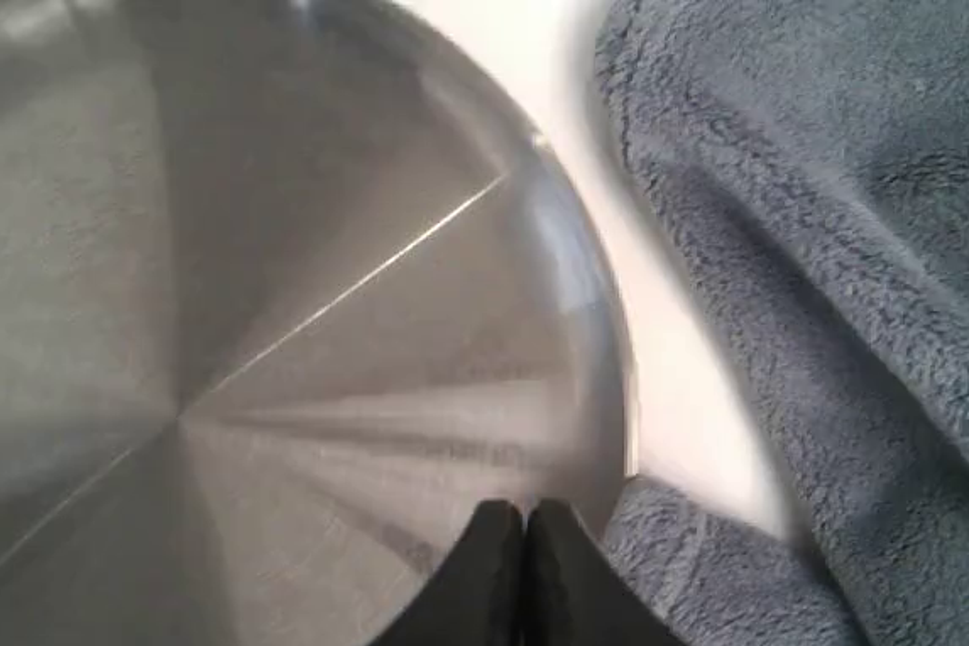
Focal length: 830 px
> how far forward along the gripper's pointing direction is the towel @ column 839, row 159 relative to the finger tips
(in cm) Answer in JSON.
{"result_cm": 9.5}
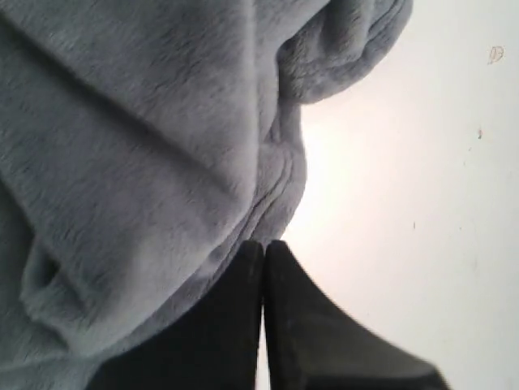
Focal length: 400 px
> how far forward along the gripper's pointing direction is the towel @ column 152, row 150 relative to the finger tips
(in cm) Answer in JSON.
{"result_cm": 7.2}
